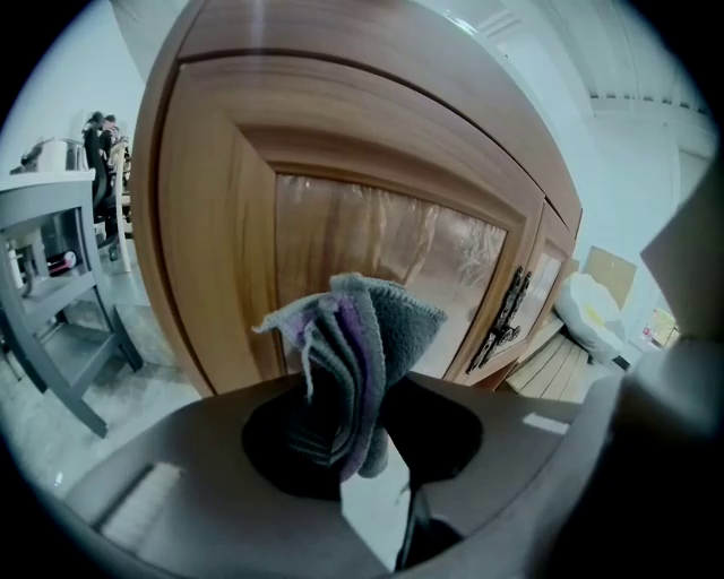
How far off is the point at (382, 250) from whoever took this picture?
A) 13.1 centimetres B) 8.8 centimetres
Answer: B) 8.8 centimetres
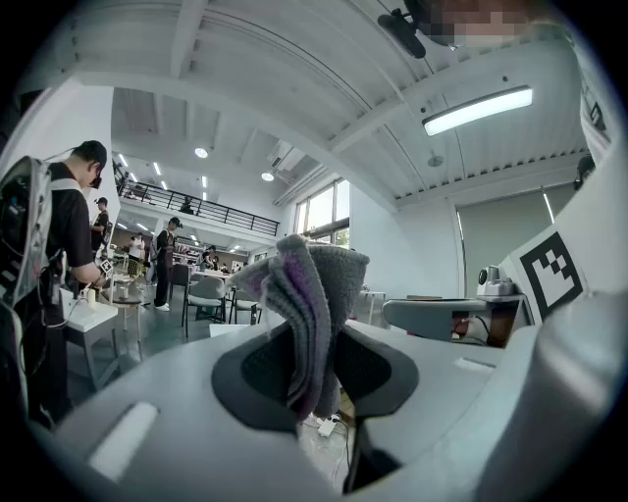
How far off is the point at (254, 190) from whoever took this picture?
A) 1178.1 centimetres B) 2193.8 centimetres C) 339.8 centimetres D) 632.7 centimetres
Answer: D) 632.7 centimetres
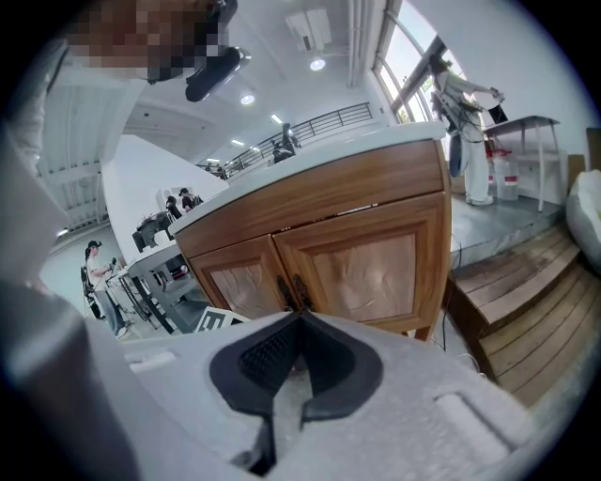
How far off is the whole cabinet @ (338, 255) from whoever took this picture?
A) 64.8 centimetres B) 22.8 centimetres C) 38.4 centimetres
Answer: B) 22.8 centimetres
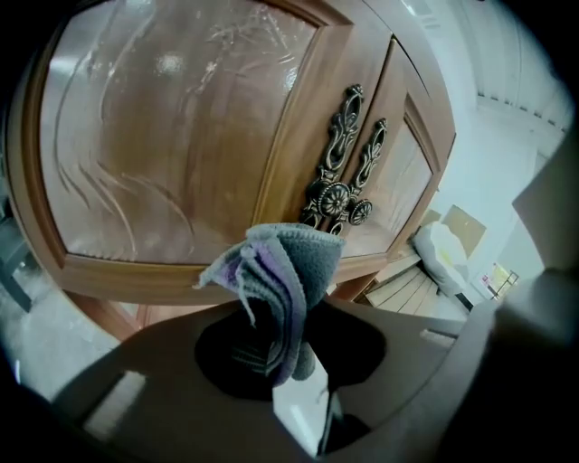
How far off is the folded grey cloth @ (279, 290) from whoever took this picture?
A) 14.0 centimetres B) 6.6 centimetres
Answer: B) 6.6 centimetres
